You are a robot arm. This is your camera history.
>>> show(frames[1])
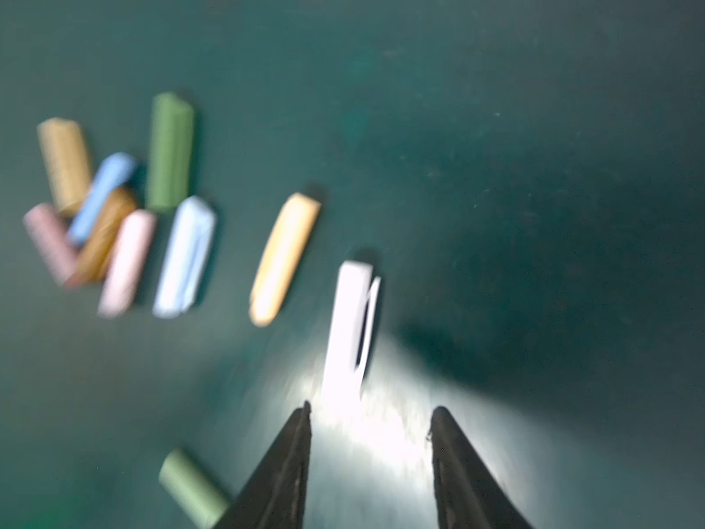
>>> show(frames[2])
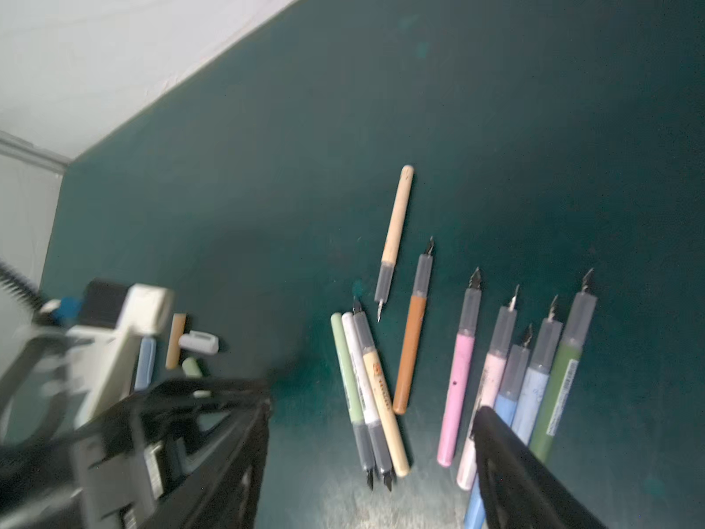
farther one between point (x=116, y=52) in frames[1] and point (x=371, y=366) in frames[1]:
point (x=116, y=52) in frames[1]
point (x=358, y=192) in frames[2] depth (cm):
28.1
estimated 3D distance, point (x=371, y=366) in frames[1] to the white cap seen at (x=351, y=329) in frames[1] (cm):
2.1
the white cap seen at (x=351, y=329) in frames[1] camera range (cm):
12.9
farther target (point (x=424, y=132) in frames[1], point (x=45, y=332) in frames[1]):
point (x=45, y=332) in frames[1]
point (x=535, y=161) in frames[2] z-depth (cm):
20.5
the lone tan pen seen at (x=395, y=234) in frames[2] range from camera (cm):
24.3
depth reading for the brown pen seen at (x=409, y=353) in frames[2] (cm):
21.9
